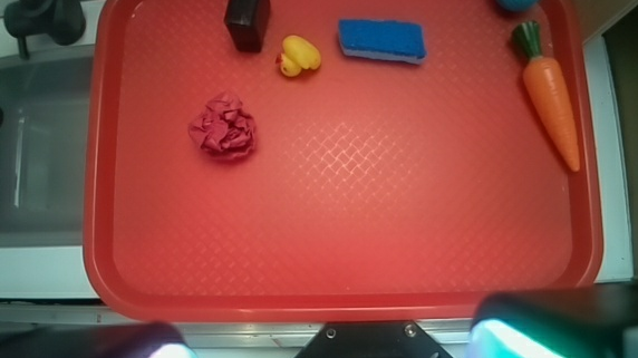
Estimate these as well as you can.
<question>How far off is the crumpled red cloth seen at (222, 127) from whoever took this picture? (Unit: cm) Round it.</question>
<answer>Looks like 26 centimetres.</answer>
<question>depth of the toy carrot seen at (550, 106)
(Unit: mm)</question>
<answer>290 millimetres from the camera.</answer>
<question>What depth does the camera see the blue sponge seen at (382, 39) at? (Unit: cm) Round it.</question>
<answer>Its depth is about 29 centimetres.</answer>
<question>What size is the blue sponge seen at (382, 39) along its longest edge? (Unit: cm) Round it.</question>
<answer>About 7 centimetres, I think.</answer>
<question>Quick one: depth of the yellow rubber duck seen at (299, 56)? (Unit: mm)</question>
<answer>281 millimetres or so.</answer>
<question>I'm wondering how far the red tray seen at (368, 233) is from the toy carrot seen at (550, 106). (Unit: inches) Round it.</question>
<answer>It's about 7 inches.</answer>
